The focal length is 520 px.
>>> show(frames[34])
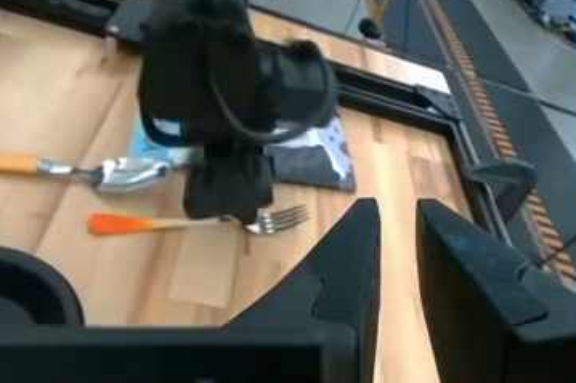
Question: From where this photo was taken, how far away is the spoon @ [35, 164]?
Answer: about 41 centimeters

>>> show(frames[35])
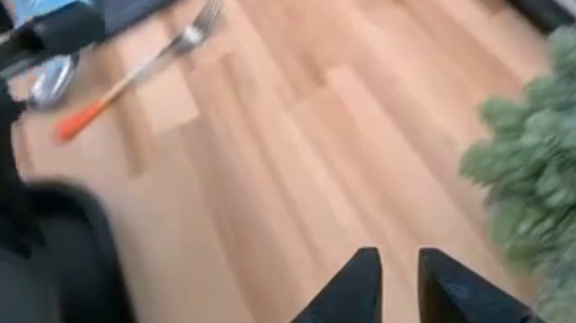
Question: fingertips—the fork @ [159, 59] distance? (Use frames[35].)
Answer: about 39 centimeters

